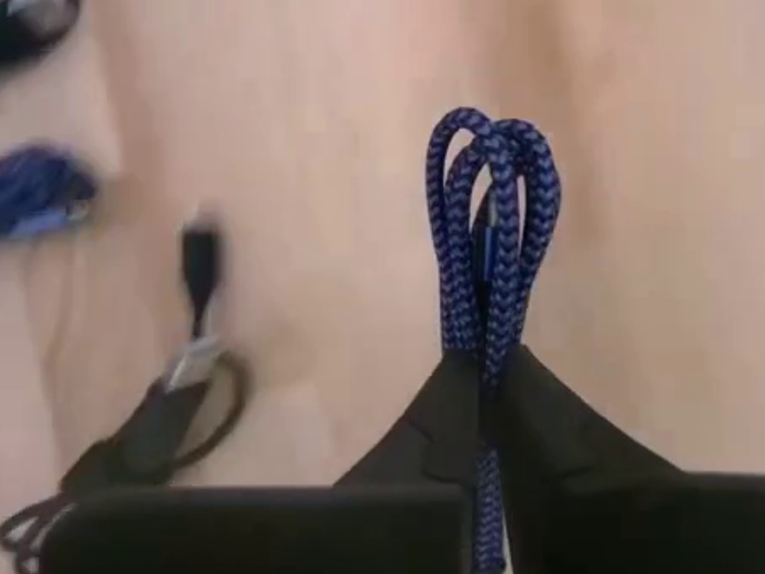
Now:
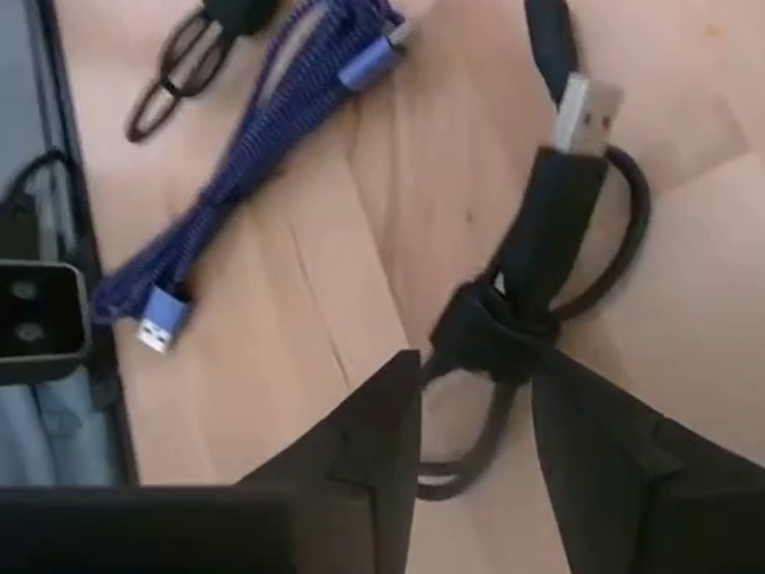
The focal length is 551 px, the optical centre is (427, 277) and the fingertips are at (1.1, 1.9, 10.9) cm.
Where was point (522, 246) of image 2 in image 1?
[136, 436]
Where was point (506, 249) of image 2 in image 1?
[127, 430]
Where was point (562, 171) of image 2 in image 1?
[168, 399]
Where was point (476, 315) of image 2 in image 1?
[97, 475]
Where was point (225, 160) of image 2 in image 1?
out of view
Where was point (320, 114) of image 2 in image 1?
out of view
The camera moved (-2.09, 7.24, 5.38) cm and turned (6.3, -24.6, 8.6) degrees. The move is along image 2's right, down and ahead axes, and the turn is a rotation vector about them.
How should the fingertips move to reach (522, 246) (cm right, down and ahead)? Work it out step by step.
Same point in image 1: (136, 436)
Lens distortion: small
With the camera's turn undone = (136, 436) rotated by (-6.3, 24.6, -8.6) degrees = (418, 505)
Disparity in y = 505 - 246 = 259 px
Pixels from centre = 505 - 277 = 228 px
Depth = (focal length * move down - pixels from centre * move ahead) / disparity = (551 * 7.24 - 228 * 5.38) / 259 = (3989.24 - 1226.64) / 259 = 2762.6 / 259 = 10.7 cm
Right of the camera = (x - centre x) * depth / focal length = (522 - 427) * 10.7 / 551 = 1.8 cm
Down from the camera = (y - centre y) * depth / focal length = (246 - 277) * 10.7 / 551 = -0.6 cm
From the fingertips = (right, down, depth) - fingertips = (1.8, -0.6, 10.7) - (1.1, 1.9, 10.9) = (0.7, -2.5, -0.2) cm
Would closing now pinch that exact spot? no
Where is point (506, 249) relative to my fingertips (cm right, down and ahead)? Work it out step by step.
Same point in image 1: (127, 430)
Lens distortion: small
With the camera's turn undone = (127, 430) rotated by (-6.3, 24.6, -8.6) degrees = (410, 500)
Disparity in y = 500 - 249 = 251 px
Pixels from centre = 500 - 277 = 223 px
Depth = (focal length * move down - pixels from centre * move ahead) / disparity = (551 * 7.24 - 223 * 5.38) / 251 = (3989.24 - 1199.74) / 251 = 2789.5 / 251 = 11.1 cm
Right of the camera = (x - centre x) * depth / focal length = (506 - 427) * 11.1 / 551 = 1.6 cm
Down from the camera = (y - centre y) * depth / focal length = (249 - 277) * 11.1 / 551 = -0.6 cm
From the fingertips = (right, down, depth) - fingertips = (1.6, -0.6, 11.1) - (1.1, 1.9, 10.9) = (0.5, -2.5, 0.2) cm
Would closing now pinch that exact spot? no
